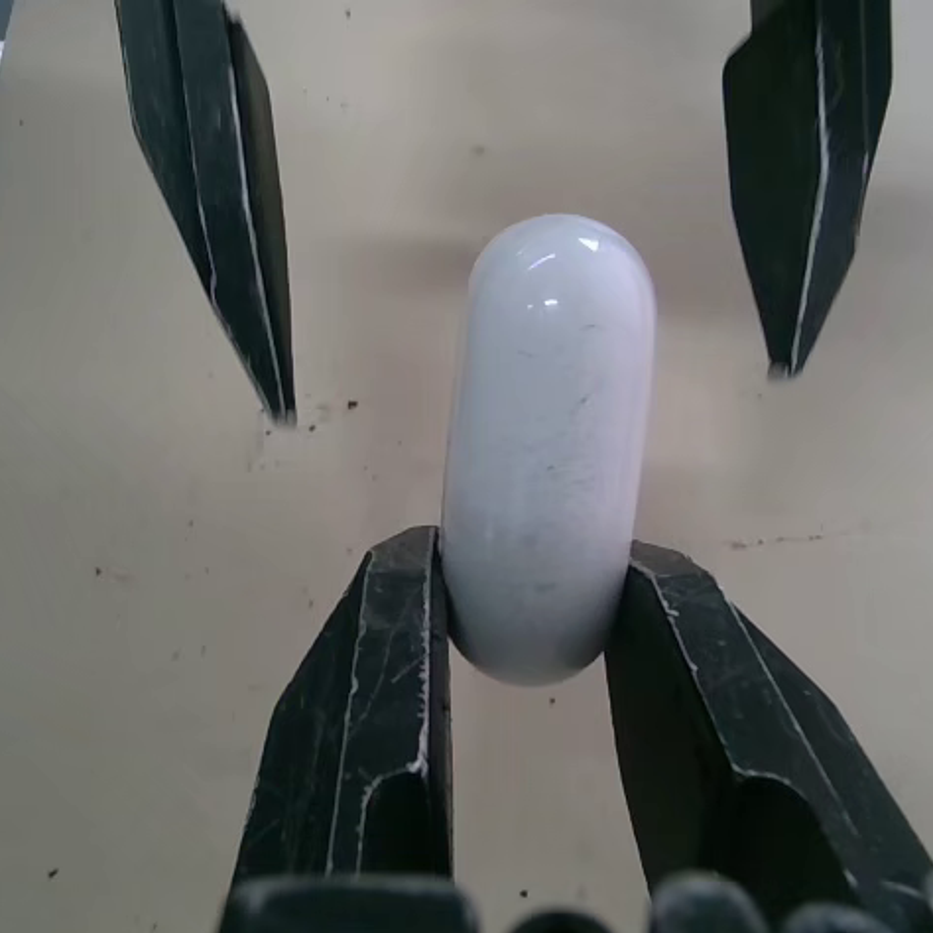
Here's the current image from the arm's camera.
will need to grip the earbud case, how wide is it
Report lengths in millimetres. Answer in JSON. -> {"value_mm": 21}
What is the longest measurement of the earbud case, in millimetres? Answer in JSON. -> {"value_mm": 50}
